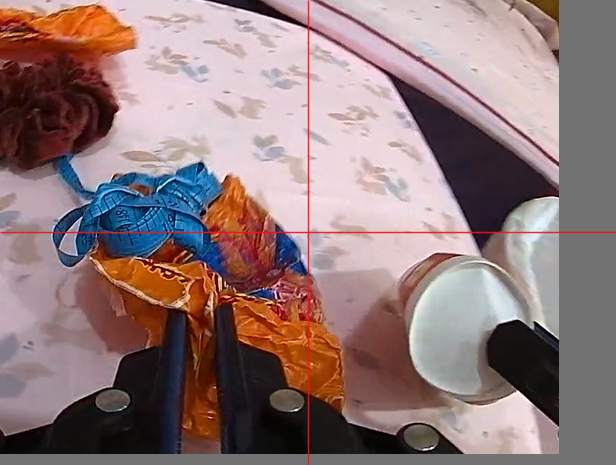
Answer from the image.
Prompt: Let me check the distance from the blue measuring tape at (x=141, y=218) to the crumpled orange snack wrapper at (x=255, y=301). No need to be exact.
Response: 46 mm.

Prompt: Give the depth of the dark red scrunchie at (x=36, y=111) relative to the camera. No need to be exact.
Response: 187 mm.

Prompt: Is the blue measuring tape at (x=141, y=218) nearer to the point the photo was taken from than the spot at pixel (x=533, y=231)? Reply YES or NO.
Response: YES.

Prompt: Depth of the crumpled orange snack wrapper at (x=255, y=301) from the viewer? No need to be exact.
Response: 140 mm.

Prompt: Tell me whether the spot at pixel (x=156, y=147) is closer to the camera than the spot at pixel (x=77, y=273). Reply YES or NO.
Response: NO.

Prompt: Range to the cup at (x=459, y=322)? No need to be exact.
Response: 151 mm.

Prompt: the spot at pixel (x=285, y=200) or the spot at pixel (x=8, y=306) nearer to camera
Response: The spot at pixel (x=8, y=306).

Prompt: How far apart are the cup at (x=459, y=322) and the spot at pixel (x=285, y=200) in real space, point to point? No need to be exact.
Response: 130 mm.

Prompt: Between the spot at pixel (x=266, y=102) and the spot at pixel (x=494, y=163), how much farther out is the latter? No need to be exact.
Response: 180 mm.

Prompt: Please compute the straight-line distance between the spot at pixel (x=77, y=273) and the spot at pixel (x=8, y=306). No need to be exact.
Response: 34 mm.

